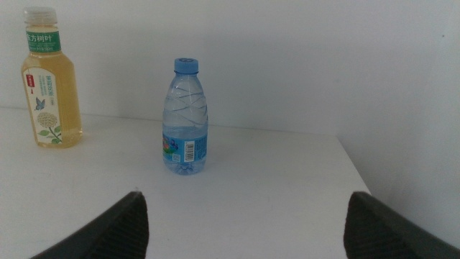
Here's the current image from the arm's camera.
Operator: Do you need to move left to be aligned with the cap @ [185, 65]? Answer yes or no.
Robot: yes
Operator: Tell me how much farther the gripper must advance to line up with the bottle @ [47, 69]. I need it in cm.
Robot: 36.0 centimeters
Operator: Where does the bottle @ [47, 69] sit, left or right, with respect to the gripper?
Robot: left
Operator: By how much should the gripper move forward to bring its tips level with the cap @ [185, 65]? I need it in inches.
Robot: 12.8 inches
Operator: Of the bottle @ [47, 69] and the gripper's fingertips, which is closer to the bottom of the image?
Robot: the gripper's fingertips
